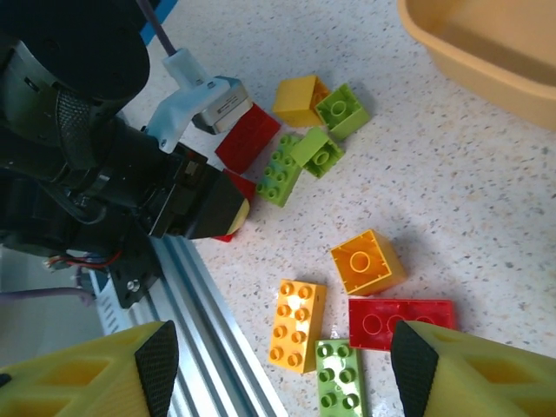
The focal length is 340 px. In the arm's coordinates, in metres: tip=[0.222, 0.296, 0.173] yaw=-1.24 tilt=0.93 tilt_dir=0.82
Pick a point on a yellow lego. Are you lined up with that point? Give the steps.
Yellow lego: at (300, 306)
Going straight down, the gripper lands at: (416, 331)
Offset right in the picture ≈ -0.077 m
Offset up in the picture ≈ 0.018 m
Picture right, in the arm's axes = (cos(yaw), sin(yaw)) = (cos(-1.24), sin(-1.24)) = (0.325, -0.946)
Picture up, in the arm's axes = (-sin(yaw), cos(yaw)) = (0.946, 0.325)
Move = offset right · picture right + offset up · picture up = -0.077 · (0.325, -0.946) + 0.018 · (0.946, 0.325) = (-0.008, 0.079) m
New position = tip + move = (0.222, 0.296) + (-0.008, 0.079) = (0.214, 0.375) m
Length of the move = √((-0.008)² + 0.079²) = 0.079 m
Lined up (within 0.02 m)? 0.079 ≥ 0.02, so no
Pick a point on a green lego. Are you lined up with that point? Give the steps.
Green lego: at (340, 110)
Going straight down, the gripper lands at: (416, 331)
Offset right in the picture ≈ -0.034 m
Offset up in the picture ≈ 0.175 m
Picture right, in the arm's axes = (cos(yaw), sin(yaw)) = (cos(-1.24), sin(-1.24)) = (0.325, -0.946)
Picture up, in the arm's axes = (-sin(yaw), cos(yaw)) = (0.946, 0.325)
Move = offset right · picture right + offset up · picture up = -0.034 · (0.325, -0.946) + 0.175 · (0.946, 0.325) = (0.154, 0.089) m
New position = tip + move = (0.222, 0.296) + (0.154, 0.089) = (0.376, 0.385) m
Length of the move = √(0.154² + 0.089²) = 0.178 m
Lined up (within 0.02 m)? 0.178 ≥ 0.02, so no
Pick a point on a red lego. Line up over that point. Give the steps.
Red lego: at (252, 134)
Going straight down, the gripper lands at: (416, 331)
Offset right in the picture ≈ -0.120 m
Offset up in the picture ≈ 0.177 m
Picture right, in the arm's axes = (cos(yaw), sin(yaw)) = (cos(-1.24), sin(-1.24)) = (0.325, -0.946)
Picture up, in the arm's axes = (-sin(yaw), cos(yaw)) = (0.946, 0.325)
Move = offset right · picture right + offset up · picture up = -0.120 · (0.325, -0.946) + 0.177 · (0.946, 0.325) = (0.128, 0.171) m
New position = tip + move = (0.222, 0.296) + (0.128, 0.171) = (0.350, 0.467) m
Length of the move = √(0.128² + 0.171²) = 0.214 m
Lined up to begin with (within 0.02 m)? 0.214 ≥ 0.02, so no
